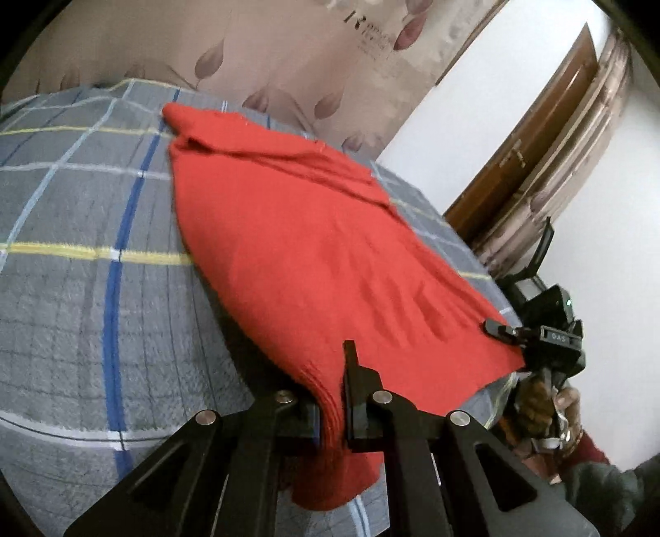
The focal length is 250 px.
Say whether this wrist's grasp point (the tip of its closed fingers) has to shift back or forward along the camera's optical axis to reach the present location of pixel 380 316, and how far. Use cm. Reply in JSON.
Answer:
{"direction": "forward", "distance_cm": 6.6}

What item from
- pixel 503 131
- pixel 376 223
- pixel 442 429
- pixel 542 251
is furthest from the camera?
pixel 542 251

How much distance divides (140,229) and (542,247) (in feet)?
5.295

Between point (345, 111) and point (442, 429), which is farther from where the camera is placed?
point (345, 111)

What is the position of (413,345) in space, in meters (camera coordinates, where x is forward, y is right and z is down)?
(0.191, 0.066, 0.054)

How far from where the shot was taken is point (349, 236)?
0.867ft

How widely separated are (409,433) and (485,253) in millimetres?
1389

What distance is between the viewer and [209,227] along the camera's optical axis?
166 millimetres

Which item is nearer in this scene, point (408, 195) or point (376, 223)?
point (376, 223)

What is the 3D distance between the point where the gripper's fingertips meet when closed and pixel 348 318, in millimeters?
49

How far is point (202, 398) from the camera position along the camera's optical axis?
0.103 m

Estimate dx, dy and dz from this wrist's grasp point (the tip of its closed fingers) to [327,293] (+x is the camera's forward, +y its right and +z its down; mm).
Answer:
(54, -2, -24)

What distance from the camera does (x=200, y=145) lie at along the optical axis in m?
0.239

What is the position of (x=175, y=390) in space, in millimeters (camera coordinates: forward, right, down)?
(97, -75, 55)

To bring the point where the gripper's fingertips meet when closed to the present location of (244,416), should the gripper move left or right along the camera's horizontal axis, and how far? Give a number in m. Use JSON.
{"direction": "left", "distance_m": 0.028}

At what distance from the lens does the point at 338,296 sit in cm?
19.0

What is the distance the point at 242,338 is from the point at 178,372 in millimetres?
45

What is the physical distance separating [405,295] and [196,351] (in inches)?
7.29

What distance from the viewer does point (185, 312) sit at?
128 mm

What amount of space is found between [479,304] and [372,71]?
1.736ft

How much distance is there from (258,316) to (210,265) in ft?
0.177

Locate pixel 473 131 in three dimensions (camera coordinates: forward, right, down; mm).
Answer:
(691, 509, -519)

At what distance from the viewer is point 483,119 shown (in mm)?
651

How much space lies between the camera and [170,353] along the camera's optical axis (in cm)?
10.8

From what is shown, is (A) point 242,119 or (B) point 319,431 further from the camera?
(A) point 242,119

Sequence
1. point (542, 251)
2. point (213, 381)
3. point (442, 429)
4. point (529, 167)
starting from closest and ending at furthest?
point (442, 429) → point (213, 381) → point (529, 167) → point (542, 251)

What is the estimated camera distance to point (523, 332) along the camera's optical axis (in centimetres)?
22.4
